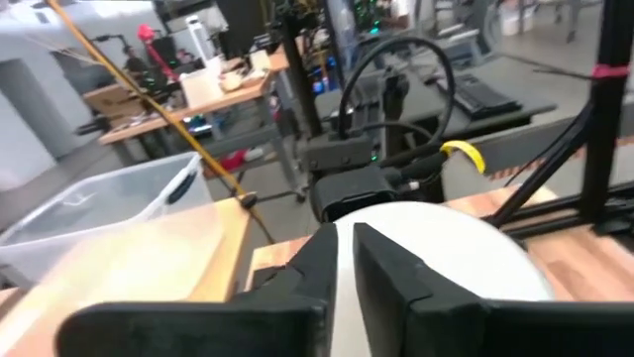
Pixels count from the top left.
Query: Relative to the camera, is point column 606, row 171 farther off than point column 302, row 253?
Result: yep
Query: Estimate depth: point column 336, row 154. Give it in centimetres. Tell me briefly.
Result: Point column 336, row 154 sits about 27.6 cm away.
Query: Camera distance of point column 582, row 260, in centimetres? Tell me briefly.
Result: Around 60.8 cm.
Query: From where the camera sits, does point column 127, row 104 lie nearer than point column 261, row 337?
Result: nope
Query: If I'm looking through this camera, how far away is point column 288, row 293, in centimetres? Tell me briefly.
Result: Maybe 6.0 cm.
